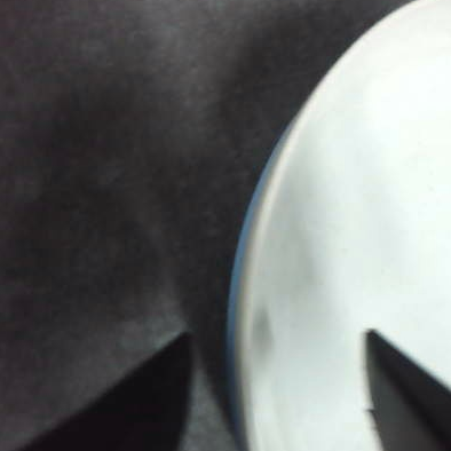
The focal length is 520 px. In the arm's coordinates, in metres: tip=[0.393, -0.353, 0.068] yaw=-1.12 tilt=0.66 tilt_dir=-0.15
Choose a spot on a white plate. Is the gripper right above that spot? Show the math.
White plate: pixel (444, 232)
Where the gripper would land: (252, 341)
Error right in the picture ≈ 0.076 m
Error up in the picture ≈ 0.035 m
Picture right, in the arm's axes = (cos(yaw), sin(yaw)) = (cos(-1.12), sin(-1.12)) = (0.436, -0.900)
Picture up, in the arm's axes = (-sin(yaw), cos(yaw)) = (0.900, 0.436)
Move = error right × picture right + error up × picture up = 0.076 × (0.436, -0.900) + 0.035 × (0.900, 0.436) = (0.065, -0.053) m
Goal = tip + move = (0.393, -0.353) + (0.065, -0.053) = (0.458, -0.406) m
Distance to move = √(0.065² + (-0.053)²) = 0.084 m
Lined up (within 0.02 m)? 0.084 ≥ 0.02, so no
